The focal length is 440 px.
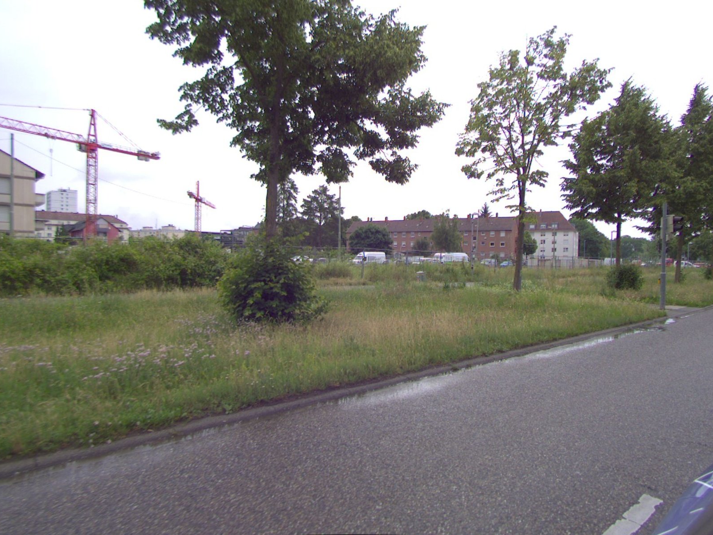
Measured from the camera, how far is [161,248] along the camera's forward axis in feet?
59.8

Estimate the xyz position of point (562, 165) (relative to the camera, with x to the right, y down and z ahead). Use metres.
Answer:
(11.11, -5.31, 23.89)

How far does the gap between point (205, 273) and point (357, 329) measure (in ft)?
35.8

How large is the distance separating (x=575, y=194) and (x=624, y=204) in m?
2.97

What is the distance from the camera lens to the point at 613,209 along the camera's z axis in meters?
21.4

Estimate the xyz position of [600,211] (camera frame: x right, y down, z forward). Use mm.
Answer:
(11696, -2588, 21351)

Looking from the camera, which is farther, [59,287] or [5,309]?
[59,287]

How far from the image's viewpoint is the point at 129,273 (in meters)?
16.9

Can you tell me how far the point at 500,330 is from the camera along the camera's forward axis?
25.3ft

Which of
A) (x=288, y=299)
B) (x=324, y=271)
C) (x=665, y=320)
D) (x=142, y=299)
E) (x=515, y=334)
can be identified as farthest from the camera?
(x=324, y=271)

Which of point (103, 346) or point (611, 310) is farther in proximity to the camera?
point (611, 310)

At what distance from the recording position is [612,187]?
23069 millimetres

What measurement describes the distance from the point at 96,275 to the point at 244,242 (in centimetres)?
1014

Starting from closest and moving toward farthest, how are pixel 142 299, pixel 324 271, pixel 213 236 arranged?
pixel 142 299 → pixel 213 236 → pixel 324 271

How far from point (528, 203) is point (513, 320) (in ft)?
24.9

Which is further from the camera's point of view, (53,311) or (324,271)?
(324,271)

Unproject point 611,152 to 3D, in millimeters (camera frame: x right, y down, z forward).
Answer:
(12505, -5411, 21751)

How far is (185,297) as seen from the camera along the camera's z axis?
12.2m

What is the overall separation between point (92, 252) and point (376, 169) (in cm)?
1140

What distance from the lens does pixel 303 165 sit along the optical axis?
10.2 metres

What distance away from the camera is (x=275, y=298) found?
866cm

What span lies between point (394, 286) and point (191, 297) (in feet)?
25.4

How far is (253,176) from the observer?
11085mm
